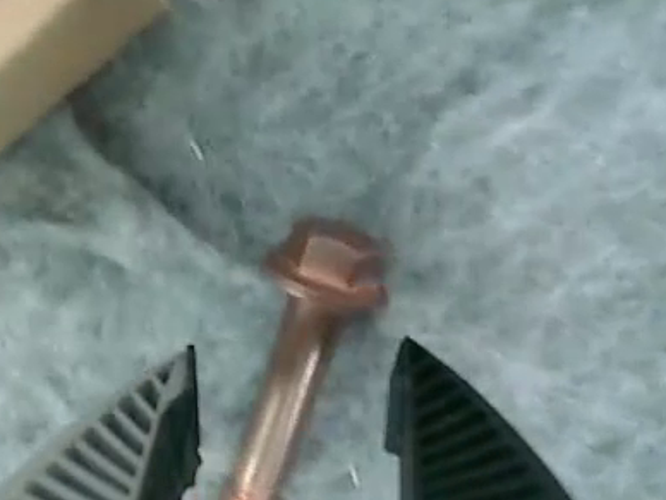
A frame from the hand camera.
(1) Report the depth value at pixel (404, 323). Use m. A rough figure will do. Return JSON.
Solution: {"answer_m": 0.13}
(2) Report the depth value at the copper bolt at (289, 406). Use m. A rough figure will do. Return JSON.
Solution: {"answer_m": 0.13}
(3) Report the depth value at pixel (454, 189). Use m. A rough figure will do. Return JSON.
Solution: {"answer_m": 0.13}
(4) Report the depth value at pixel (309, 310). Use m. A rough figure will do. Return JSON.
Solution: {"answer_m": 0.13}
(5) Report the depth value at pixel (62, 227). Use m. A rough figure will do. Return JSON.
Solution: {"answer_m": 0.13}
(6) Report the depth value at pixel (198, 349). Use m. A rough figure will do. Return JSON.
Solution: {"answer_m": 0.14}
